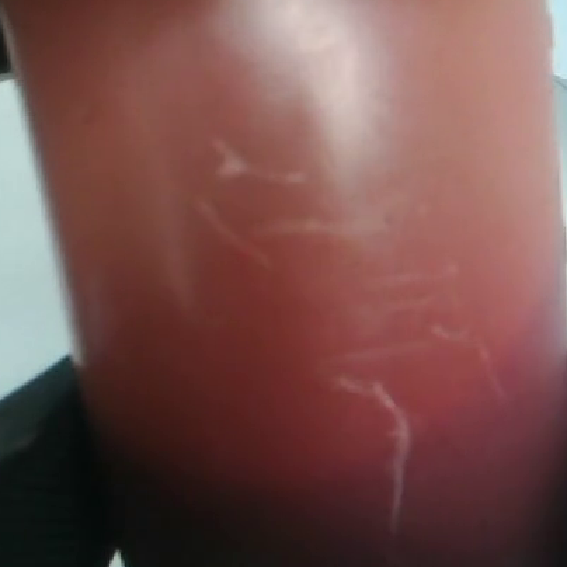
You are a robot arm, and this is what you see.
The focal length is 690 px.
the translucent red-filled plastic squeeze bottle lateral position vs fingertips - Left by 0.7 centimeters
